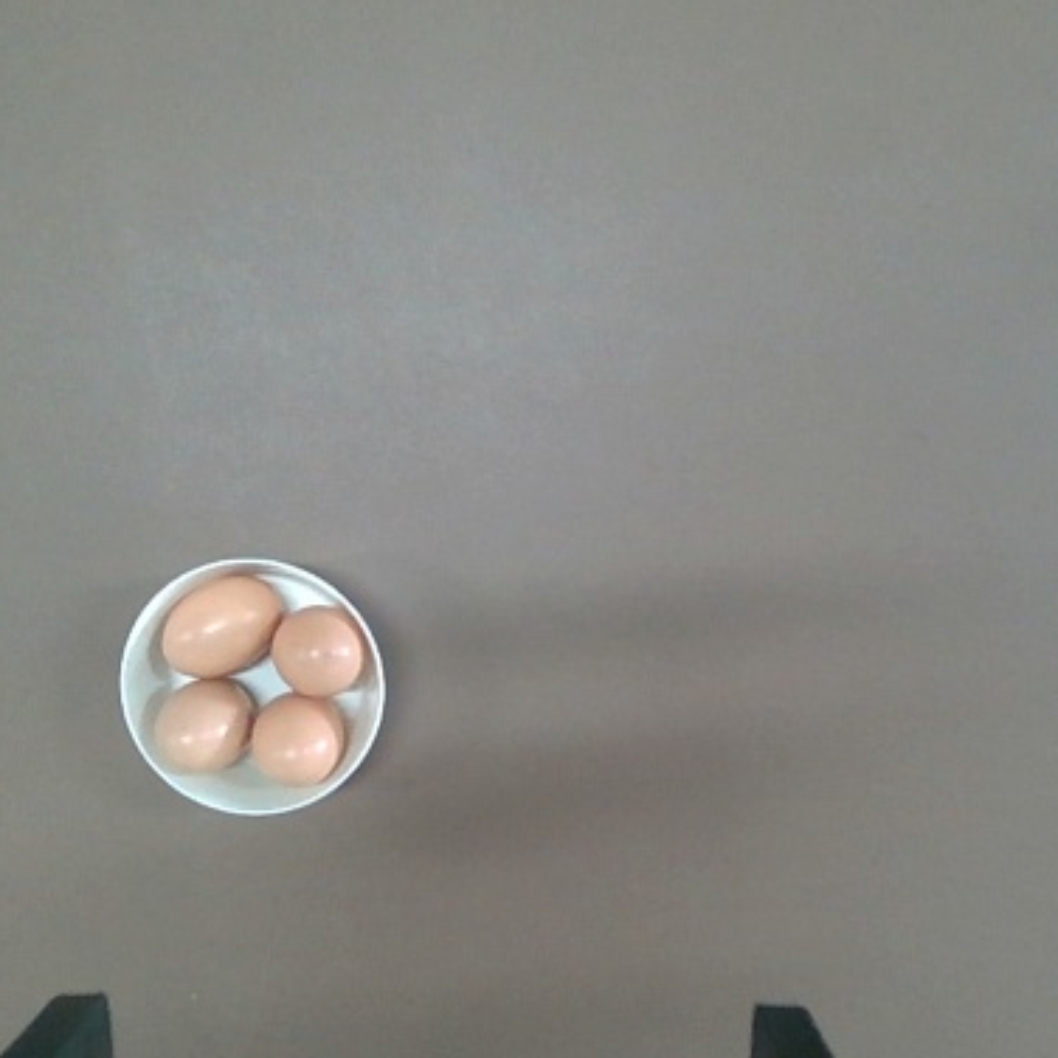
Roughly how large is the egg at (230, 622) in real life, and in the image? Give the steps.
Physical size ≈ 5.9 cm
Opposite edges: (164, 656), (280, 598)
Apparent size = √((280 - 164)² + (656 - 598)²) = 130 px
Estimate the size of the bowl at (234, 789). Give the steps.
Physical size ≈ 12.1 cm
Opposite edges: (119, 686), (384, 686)
Apparent size = 384 - 119 = 265 px
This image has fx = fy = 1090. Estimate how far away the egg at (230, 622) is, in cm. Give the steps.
Depth = focal length × physical size / apparent size = 1090 × 5.9 / 130 = 49.5 cm
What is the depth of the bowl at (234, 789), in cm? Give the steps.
Depth = focal length × physical size / apparent size = 1090 × 12.1 / 265 = 49.8 cm
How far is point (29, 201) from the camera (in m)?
0.498
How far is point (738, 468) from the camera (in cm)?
53.3
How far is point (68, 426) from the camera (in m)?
0.515
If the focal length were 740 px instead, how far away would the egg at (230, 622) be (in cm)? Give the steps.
Depth = focal length × physical size / apparent size = 740 × 5.9 / 130 = 33.6 cm
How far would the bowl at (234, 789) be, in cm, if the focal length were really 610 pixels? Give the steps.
Depth = focal length × physical size / apparent size = 610 × 12.1 / 265 = 27.9 cm
